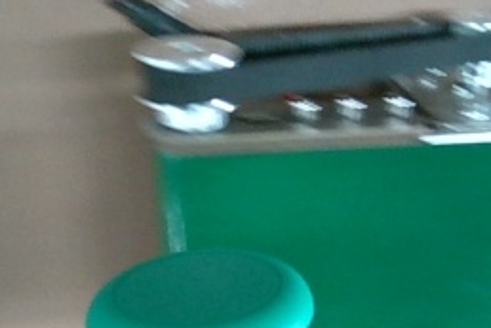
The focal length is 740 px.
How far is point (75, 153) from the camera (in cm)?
27.6
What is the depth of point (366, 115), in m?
0.223
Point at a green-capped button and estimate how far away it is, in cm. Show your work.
Pixel: (195, 311)
Edges: (88, 313), (313, 313)
Apparent size = 313 - 88 = 225 px
Real size ≈ 3.7 cm
Distance = focal length * real size / apparent size = 740 * 3.7 / 225 = 12.2 cm
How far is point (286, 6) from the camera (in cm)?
26.4
